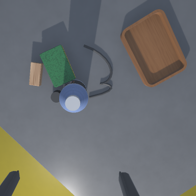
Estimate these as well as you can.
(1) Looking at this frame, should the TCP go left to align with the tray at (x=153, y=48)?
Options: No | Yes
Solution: No
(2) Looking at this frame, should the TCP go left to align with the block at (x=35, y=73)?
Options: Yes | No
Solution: Yes
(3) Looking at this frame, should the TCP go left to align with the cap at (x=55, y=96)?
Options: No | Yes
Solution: Yes
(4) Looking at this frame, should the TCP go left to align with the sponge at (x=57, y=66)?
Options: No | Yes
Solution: Yes
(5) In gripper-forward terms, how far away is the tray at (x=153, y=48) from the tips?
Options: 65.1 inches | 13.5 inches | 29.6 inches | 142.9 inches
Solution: 13.5 inches
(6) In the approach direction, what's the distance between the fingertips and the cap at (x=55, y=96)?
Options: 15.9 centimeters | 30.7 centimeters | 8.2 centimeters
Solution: 30.7 centimeters
